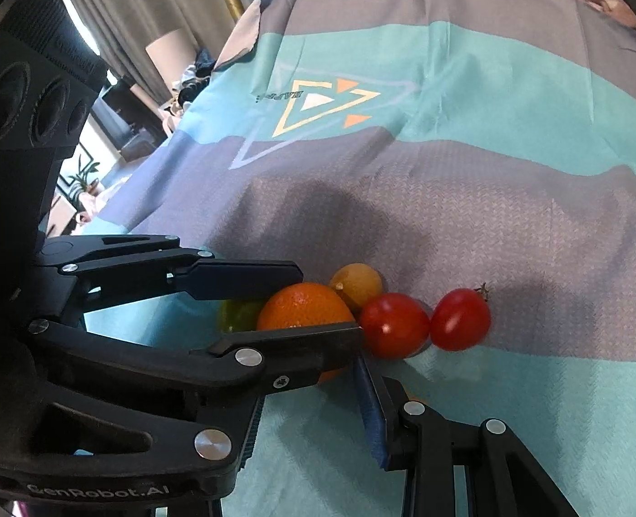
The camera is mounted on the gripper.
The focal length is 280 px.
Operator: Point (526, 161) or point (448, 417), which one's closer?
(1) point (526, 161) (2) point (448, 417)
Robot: (2)
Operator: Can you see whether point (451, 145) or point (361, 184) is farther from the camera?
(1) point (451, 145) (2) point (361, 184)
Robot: (1)
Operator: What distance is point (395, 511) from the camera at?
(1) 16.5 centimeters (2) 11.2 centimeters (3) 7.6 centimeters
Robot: (3)
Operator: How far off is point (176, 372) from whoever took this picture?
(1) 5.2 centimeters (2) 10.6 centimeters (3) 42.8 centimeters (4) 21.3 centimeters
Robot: (1)
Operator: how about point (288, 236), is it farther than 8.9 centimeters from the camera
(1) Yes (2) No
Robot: (1)
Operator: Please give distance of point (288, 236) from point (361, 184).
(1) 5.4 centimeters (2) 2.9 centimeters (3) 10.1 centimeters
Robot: (1)
